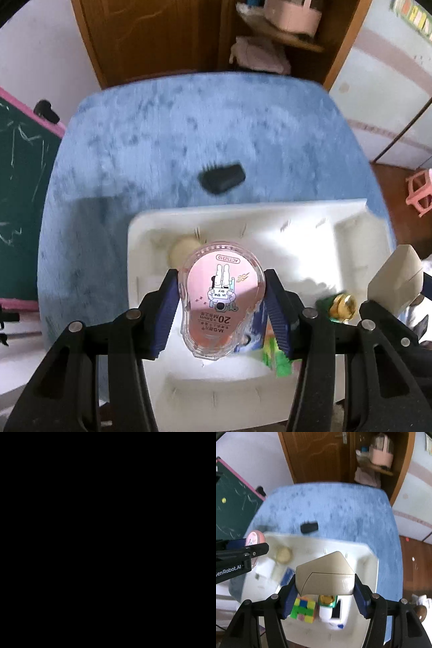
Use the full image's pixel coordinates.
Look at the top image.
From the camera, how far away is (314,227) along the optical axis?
0.275 m

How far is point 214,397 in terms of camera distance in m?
0.187

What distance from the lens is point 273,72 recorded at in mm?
810

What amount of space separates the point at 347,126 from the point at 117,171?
1.599ft

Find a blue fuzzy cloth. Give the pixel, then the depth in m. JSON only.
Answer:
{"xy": [186, 126], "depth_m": 0.340}

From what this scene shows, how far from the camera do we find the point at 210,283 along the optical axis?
97 millimetres

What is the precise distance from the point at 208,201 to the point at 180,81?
12.53 inches

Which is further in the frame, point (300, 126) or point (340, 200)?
point (300, 126)

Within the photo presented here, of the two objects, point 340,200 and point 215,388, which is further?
point 340,200

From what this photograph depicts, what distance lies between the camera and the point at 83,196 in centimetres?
28.8

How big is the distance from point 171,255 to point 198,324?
0.159 m

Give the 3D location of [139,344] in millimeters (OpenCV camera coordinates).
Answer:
(-29, 48, 62)

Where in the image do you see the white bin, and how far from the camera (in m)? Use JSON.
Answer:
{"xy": [346, 216], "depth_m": 0.247}

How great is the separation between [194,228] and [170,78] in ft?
1.269

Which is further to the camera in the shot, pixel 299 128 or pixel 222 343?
pixel 299 128

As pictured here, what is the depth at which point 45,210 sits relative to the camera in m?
0.277

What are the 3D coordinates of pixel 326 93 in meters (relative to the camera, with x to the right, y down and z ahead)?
(0.285, -0.322, 0.408)

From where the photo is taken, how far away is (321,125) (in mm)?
361

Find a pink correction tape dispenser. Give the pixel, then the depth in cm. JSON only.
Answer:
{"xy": [222, 299], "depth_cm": 9.6}

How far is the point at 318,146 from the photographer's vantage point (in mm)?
338

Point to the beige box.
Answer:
(397, 281)
